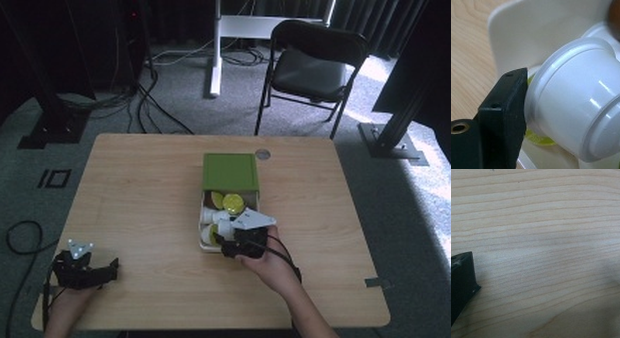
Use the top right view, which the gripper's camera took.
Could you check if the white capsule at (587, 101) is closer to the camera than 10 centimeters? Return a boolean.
true
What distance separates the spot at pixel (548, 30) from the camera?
Maybe 14.6 centimeters.
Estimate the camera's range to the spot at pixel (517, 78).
About 9.2 centimeters from the camera.
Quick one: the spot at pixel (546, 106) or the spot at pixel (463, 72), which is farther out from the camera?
The spot at pixel (463, 72), I'd say.
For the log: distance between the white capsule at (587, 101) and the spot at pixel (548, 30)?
Roughly 7.8 centimeters.
